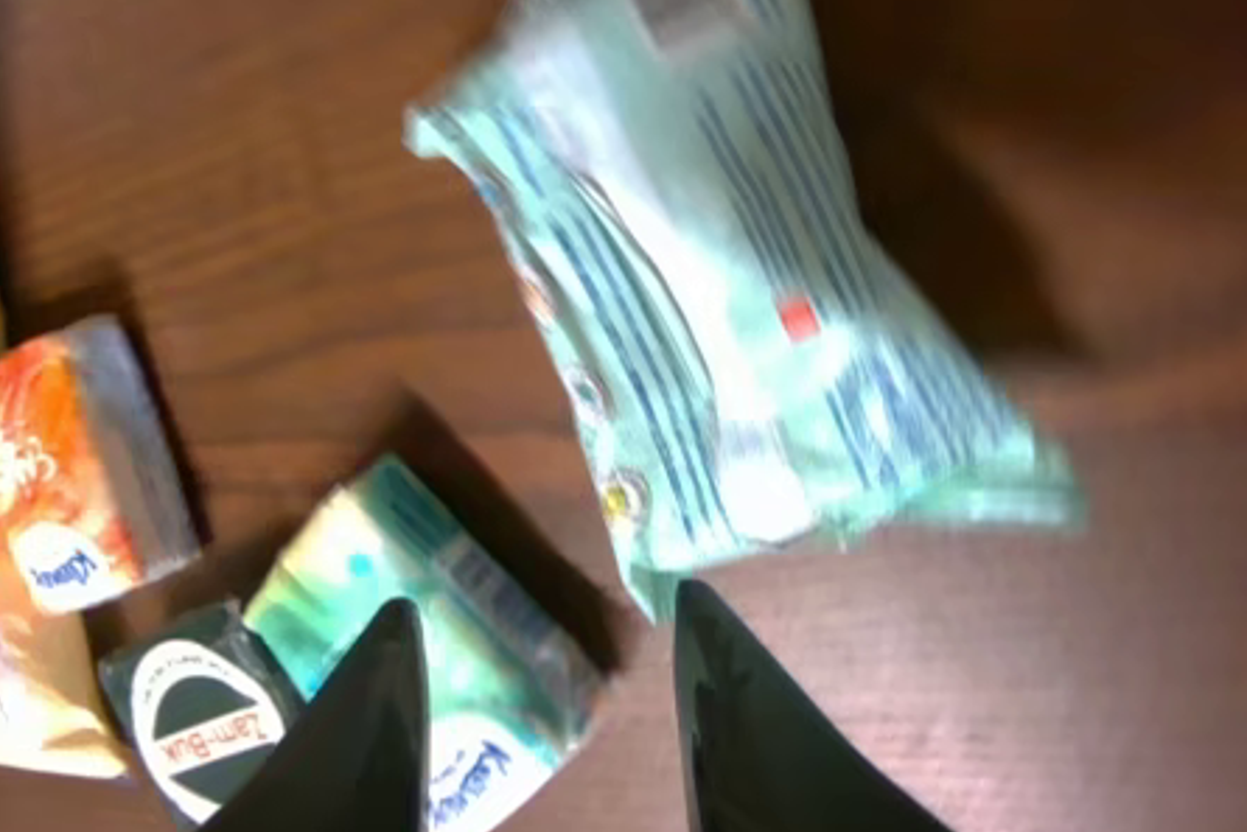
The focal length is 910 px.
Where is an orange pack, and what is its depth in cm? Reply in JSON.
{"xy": [60, 410], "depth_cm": 23.5}
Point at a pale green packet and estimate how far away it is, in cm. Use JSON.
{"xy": [794, 413], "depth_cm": 13.8}
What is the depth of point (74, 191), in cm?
25.7
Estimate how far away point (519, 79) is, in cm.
14.8
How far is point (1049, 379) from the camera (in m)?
0.155
